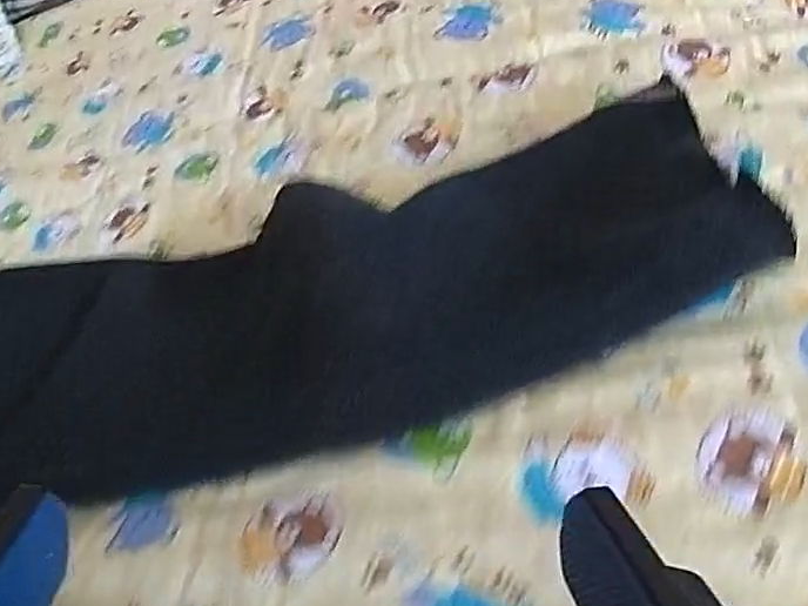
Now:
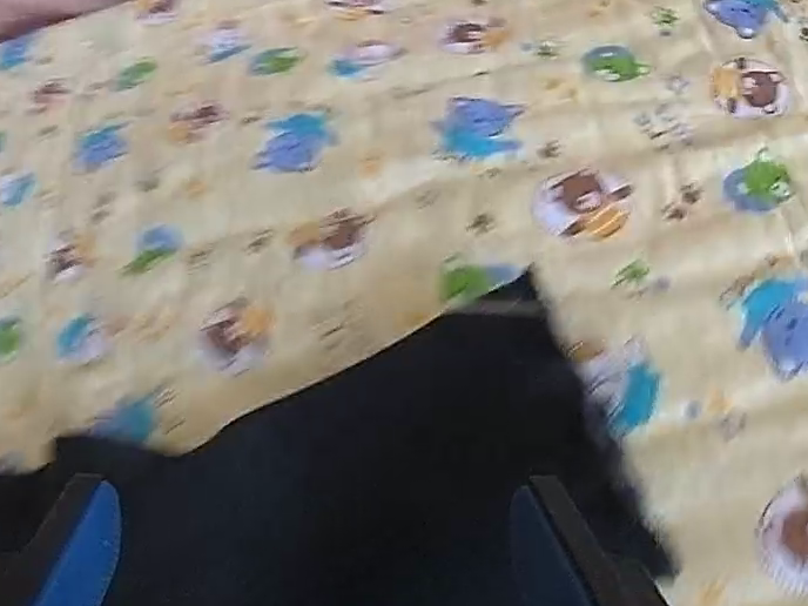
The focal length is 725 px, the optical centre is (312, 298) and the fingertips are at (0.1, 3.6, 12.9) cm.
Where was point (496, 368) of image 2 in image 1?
[644, 140]
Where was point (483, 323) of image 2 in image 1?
[636, 108]
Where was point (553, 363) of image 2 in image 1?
[688, 135]
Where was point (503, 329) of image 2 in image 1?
[651, 113]
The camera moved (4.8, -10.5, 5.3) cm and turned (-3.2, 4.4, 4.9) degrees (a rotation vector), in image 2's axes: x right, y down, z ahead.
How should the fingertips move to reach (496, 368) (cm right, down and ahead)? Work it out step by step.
Match in image 1: (644, 140)
Lens distortion: too large to triangulate
Depth by eye ≈ 19.7 cm
Right of the camera = (x - centre x) · depth / focal length = (496 - 312) · 19.7 / 725 = 5.0 cm
Down from the camera = (y - centre y) · depth / focal length = (368 - 298) · 19.7 / 725 = 1.9 cm
From the fingertips = (right, down, depth) - fingertips = (5.0, 1.9, 19.7) - (0.1, 3.6, 12.9) = (4.9, -1.7, 6.8) cm
Between the fingers? no
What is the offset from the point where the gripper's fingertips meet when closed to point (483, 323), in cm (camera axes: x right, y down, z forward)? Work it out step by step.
Match in image 1: (636, 108)
Lens distortion: too large to triangulate
Depth by eye ≈ 20.5 cm
Right of the camera = (x - centre x) · depth / focal length = (483 - 312) · 20.5 / 725 = 4.8 cm
Down from the camera = (y - centre y) · depth / focal length = (323 - 298) · 20.5 / 725 = 0.7 cm
From the fingertips = (right, down, depth) - fingertips = (4.8, 0.7, 20.5) - (0.1, 3.6, 12.9) = (4.7, -2.9, 7.6) cm
Between the fingers? no
